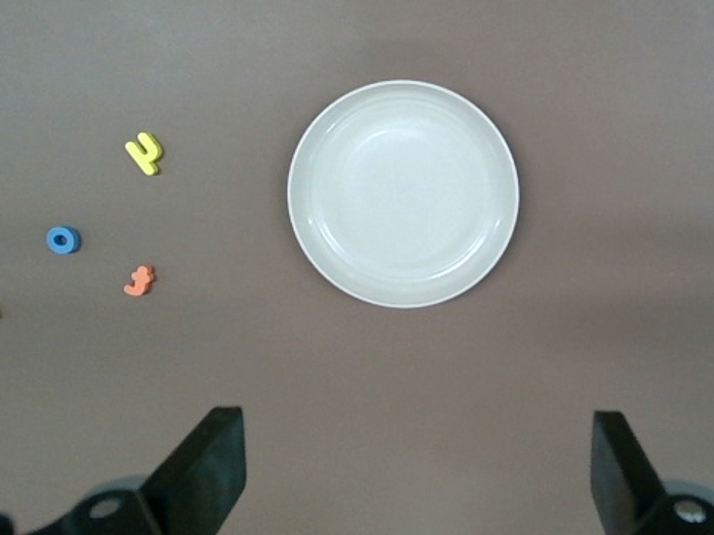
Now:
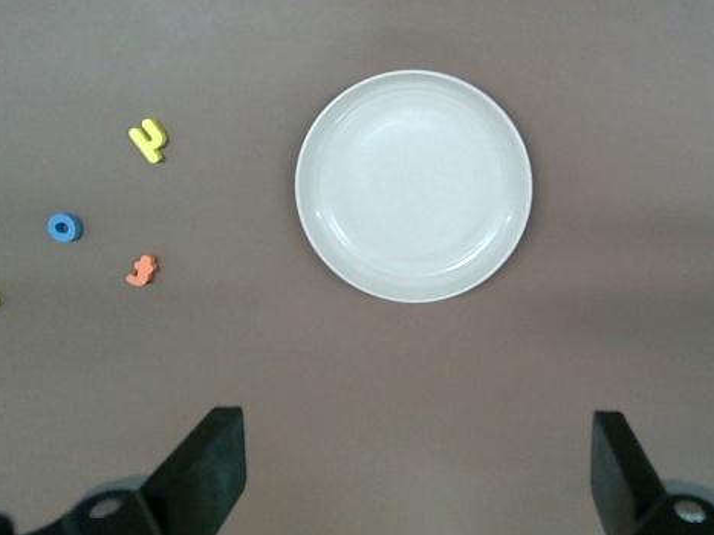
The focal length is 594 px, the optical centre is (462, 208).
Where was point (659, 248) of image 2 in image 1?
[646, 250]
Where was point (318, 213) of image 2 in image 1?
[311, 221]
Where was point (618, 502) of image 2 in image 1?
on the gripper
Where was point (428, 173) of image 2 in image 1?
[418, 181]
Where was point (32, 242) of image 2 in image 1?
[31, 254]
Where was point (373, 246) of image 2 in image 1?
[365, 253]
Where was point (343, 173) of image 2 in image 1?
[334, 182]
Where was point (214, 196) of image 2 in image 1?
[209, 207]
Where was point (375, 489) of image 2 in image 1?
[371, 494]
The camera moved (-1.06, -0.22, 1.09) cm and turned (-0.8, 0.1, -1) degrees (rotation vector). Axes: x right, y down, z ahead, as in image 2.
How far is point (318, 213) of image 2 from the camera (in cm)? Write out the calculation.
Match in image 1: (311, 221)
Lens distortion: small
With the camera's turn undone = (311, 221) rotated by (0.8, -0.1, 1) degrees = (310, 210)
Disparity in x = 310 − 318 = -8 px, too small to triangulate
Depth by eye ≈ 51.2 cm
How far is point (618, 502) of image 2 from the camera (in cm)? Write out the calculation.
Match in image 1: it moves with the camera, so can't triangulate
Depth by eye ≈ 12.2 cm
